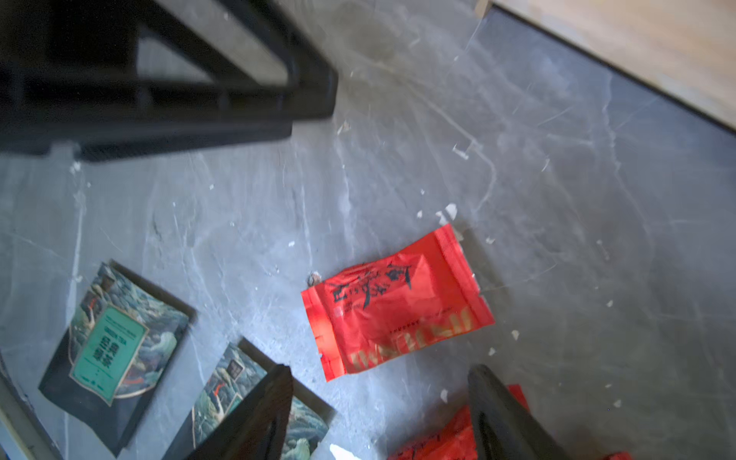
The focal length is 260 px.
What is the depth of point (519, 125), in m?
0.19
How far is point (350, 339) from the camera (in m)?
0.15
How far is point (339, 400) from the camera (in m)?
0.16
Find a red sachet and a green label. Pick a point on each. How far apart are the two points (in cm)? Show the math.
Red sachet: at (407, 301), depth ≈ 14.7 cm
Green label: at (119, 332), depth ≈ 17.3 cm
Offset across the image ≈ 19.2 cm
Depth offset = 17.3 - 14.7 = 2.6 cm
Total distance = √(offset across the image² + depth offset²) = √(19.2² + 2.6²) = 19.4 cm
